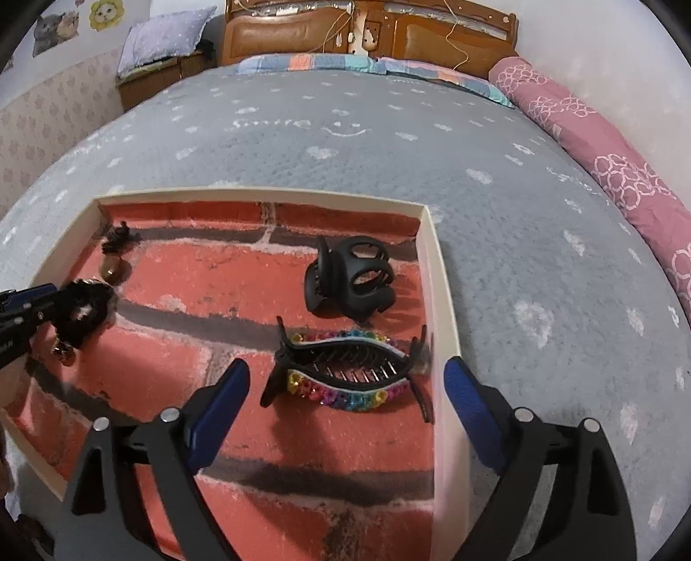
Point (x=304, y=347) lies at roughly 0.12 metres from the camera.
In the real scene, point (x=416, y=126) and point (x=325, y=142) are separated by 0.20 metres, point to point.
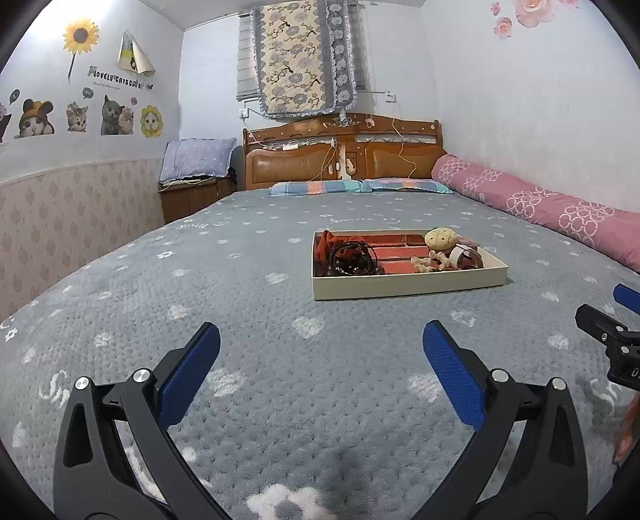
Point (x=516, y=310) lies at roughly 0.27 metres from the camera.
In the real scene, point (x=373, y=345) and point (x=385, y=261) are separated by 0.24 metres, point to point.
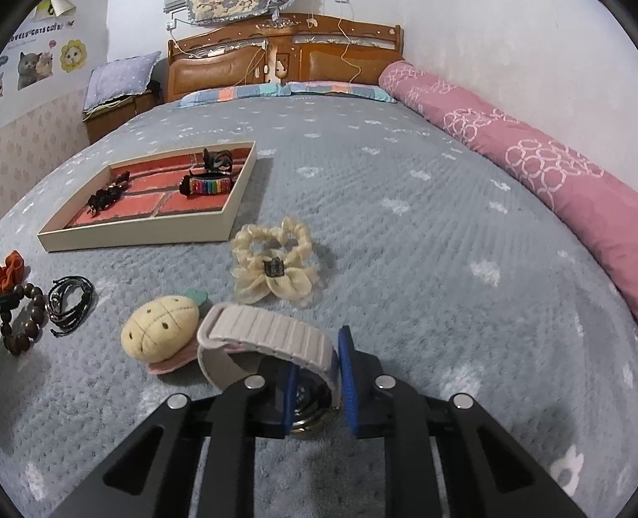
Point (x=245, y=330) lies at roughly 0.09 metres from the camera.
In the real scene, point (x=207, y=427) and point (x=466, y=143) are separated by 0.86 metres, point to point.
